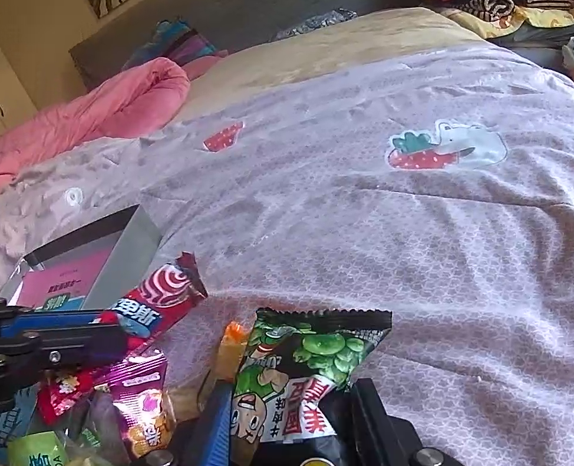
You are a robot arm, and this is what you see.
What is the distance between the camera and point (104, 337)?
About 143 mm.
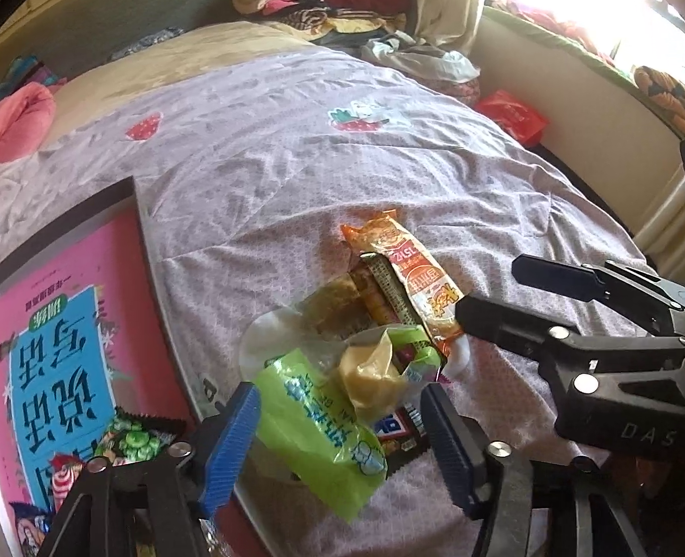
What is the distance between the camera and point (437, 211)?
About 235 mm.
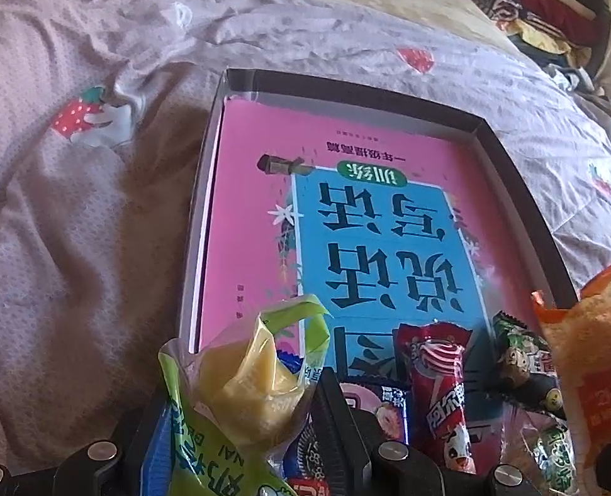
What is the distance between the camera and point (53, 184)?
About 202 mm.
